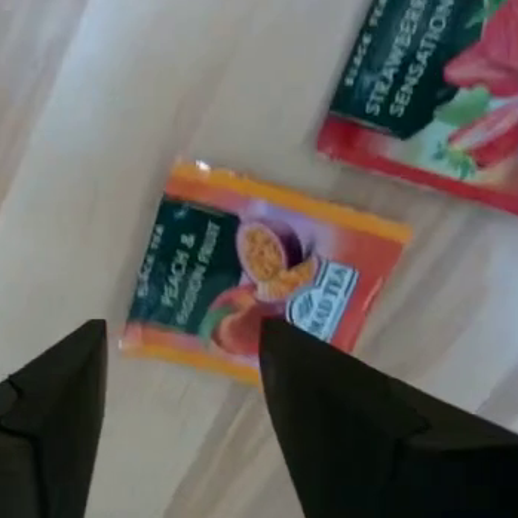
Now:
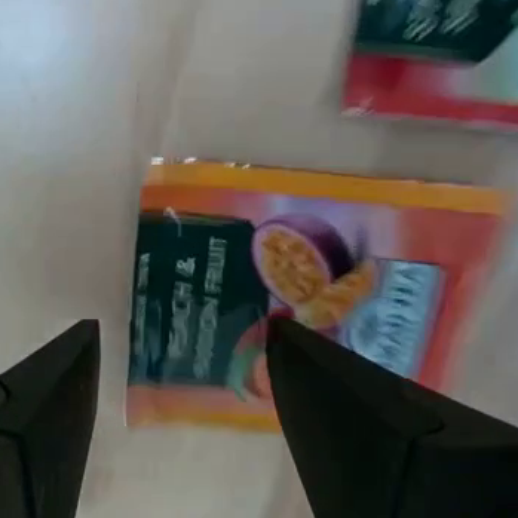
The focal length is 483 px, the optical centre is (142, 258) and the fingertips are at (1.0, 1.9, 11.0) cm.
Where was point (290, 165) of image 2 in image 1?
[273, 182]
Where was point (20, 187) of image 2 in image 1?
[76, 160]
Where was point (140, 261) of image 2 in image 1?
[155, 230]
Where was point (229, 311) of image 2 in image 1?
[211, 278]
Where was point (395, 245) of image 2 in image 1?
[333, 251]
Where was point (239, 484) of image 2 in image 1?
[191, 417]
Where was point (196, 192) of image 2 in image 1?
[205, 188]
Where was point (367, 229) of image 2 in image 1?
[316, 236]
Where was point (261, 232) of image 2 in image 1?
[245, 226]
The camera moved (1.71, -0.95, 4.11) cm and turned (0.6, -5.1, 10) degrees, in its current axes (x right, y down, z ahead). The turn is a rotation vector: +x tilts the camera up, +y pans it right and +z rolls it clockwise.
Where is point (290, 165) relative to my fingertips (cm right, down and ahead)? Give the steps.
Same point in image 1: (273, 182)
Lens distortion: small
Corrected for the turn = (273, 182) rotated by (-0.6, 5.1, -10) degrees = (305, 159)
Shift in x = 305 - 290 = 15 px
Pixels from centre = 305 - 142 = 163 px
Depth = (focal length * move right - pixels from centre * move ahead) / shift = (483 * 1.71 - 163 * 4.11) / 15 = (825.93 - 669.93) / 15 = 156 / 15 = 10.4 cm
Right of the camera = (x - centre x) * depth / focal length = (290 - 142) * 10.4 / 483 = 3.2 cm
Down from the camera = (y - centre y) * depth / focal length = (165 - 258) * 10.4 / 483 = -2.0 cm
From the fingertips = (right, down, depth) - fingertips = (3.2, -2.0, 10.4) - (1.0, 1.9, 11.0) = (2.2, -3.9, -0.6) cm
Would closing now pinch that exact spot? no
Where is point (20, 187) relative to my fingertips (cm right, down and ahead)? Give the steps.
Same point in image 1: (76, 160)
Lens distortion: small
Corrected for the turn = (76, 160) rotated by (-0.6, 5.1, -10) degrees = (104, 175)
Shift in x = 104 - 20 = 84 px
Pixels from centre = 104 - 142 = -38 px
Depth = (focal length * move right - pixels from centre * move ahead) / shift = (483 * 1.71 - (-38) * 4.11) / 84 = (825.93 - (-156.18)) / 84 = 982.11 / 84 = 11.7 cm
Right of the camera = (x - centre x) * depth / focal length = (20 - 142) * 11.7 / 483 = -3.0 cm
Down from the camera = (y - centre y) * depth / focal length = (187 - 258) * 11.7 / 483 = -1.7 cm
From the fingertips = (right, down, depth) - fingertips = (-3.0, -1.7, 11.7) - (1.0, 1.9, 11.0) = (-4.0, -3.6, 0.7) cm
Would closing now pinch that exact spot? no
